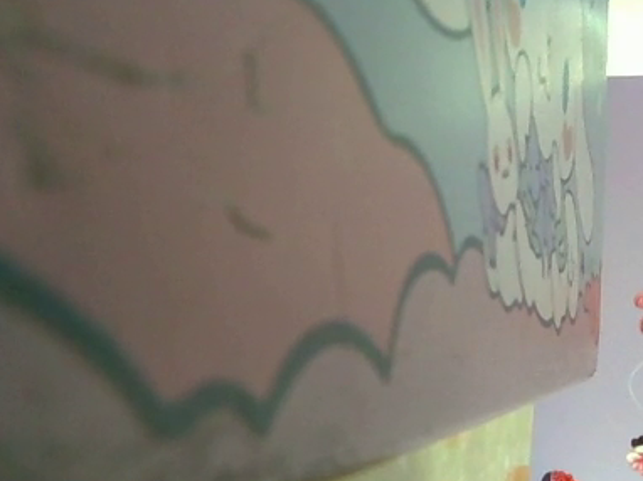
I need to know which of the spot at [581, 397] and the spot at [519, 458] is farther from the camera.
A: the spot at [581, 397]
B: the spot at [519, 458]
A: the spot at [581, 397]
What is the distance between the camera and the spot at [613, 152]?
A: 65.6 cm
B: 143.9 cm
A: 65.6 cm
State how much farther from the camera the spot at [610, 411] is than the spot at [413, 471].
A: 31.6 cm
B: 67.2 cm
A: 31.6 cm
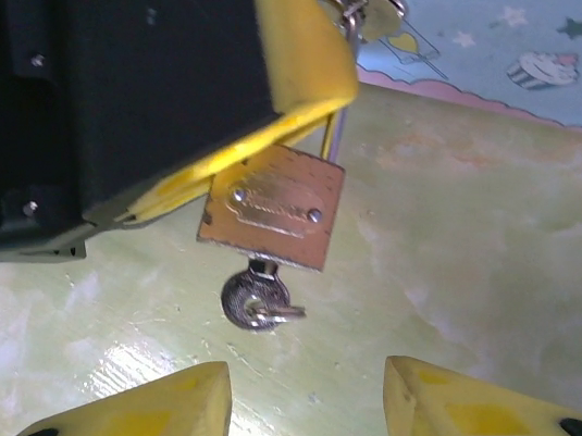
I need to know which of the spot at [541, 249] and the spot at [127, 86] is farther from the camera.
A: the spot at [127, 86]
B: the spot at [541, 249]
B: the spot at [541, 249]
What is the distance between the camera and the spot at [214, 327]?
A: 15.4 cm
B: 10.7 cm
A: 15.4 cm
